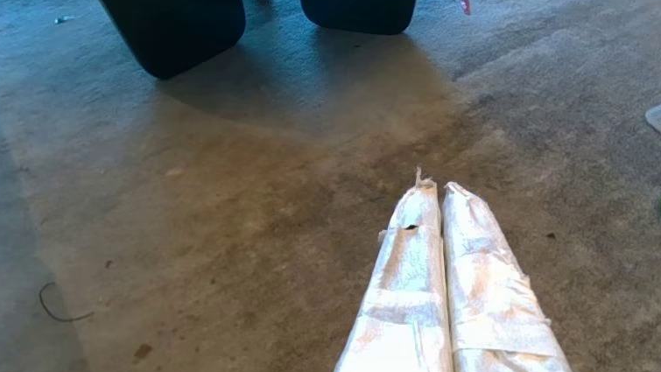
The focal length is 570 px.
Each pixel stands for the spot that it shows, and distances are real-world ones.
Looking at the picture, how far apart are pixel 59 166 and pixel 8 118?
0.626 feet

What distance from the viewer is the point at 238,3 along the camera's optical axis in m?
1.213

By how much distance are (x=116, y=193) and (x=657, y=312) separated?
0.888m

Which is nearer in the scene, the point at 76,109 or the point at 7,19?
the point at 76,109

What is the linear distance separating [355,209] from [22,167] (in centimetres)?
60.1

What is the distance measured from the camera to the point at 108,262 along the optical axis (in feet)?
2.982

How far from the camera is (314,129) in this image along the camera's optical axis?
1.079 metres

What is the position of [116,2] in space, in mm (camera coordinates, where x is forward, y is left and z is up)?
(1044, 364, 314)

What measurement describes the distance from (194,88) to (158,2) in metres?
0.172

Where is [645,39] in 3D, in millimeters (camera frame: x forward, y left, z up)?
(1211, -692, 322)

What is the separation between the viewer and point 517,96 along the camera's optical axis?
110.6 centimetres

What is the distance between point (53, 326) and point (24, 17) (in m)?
0.863

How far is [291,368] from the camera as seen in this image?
30.14 inches

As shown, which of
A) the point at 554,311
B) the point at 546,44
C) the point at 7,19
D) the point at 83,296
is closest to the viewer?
the point at 554,311

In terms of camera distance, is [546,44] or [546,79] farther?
[546,44]

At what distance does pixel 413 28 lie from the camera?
1.282m

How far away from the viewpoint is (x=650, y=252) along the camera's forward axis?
2.763ft

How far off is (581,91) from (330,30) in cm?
55.4

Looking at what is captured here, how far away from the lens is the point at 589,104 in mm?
1081

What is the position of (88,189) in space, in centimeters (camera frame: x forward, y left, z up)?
(101.5, 41.0, -0.9)

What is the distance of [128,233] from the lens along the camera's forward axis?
0.946 meters

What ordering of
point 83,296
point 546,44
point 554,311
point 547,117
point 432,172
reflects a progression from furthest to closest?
point 546,44 → point 547,117 → point 432,172 → point 83,296 → point 554,311

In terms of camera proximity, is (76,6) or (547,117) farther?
(76,6)
